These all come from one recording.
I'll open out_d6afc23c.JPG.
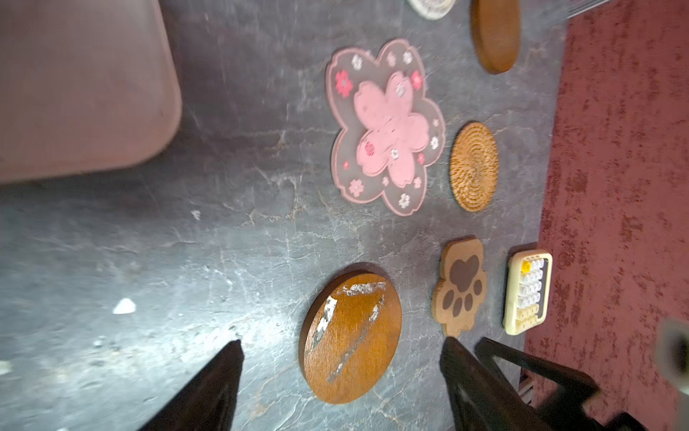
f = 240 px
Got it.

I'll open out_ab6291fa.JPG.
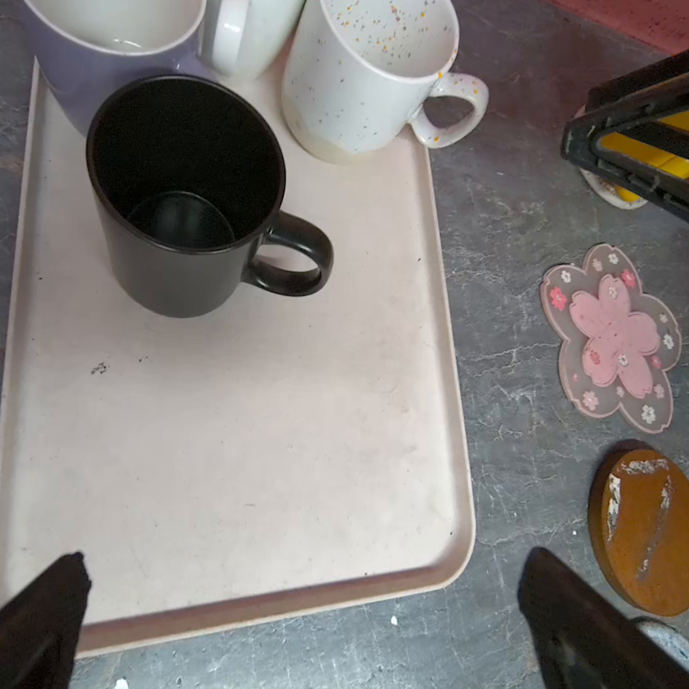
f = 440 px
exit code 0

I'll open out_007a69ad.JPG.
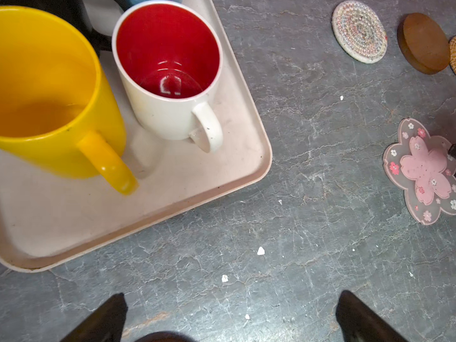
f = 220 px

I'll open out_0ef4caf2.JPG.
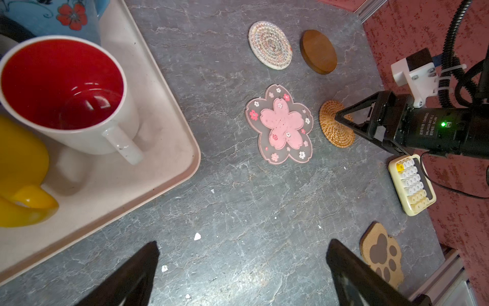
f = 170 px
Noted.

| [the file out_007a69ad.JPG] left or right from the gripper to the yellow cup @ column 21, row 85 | left |
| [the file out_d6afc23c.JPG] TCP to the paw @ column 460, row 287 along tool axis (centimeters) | 17.7 |
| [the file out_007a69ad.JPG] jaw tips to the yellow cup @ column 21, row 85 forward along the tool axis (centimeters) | 11.8 |
